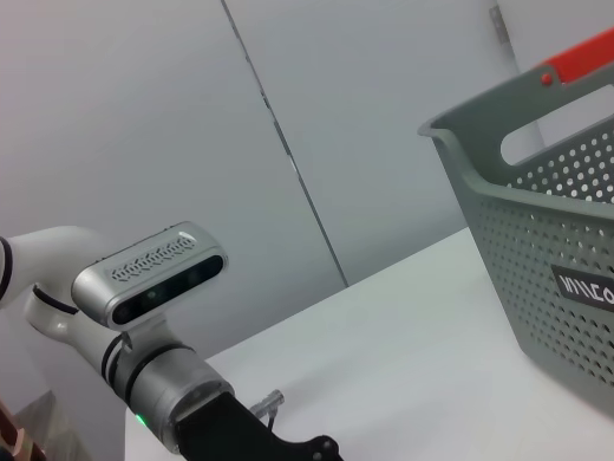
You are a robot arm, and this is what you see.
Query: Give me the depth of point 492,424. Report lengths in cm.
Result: about 48.8 centimetres
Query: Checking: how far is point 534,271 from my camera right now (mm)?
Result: about 443 millimetres
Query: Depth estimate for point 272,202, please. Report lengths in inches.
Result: about 37.1 inches
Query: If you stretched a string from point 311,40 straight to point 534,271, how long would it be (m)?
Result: about 0.549 metres
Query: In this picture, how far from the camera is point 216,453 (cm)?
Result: about 43.7 centimetres
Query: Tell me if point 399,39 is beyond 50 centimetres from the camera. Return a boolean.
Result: true
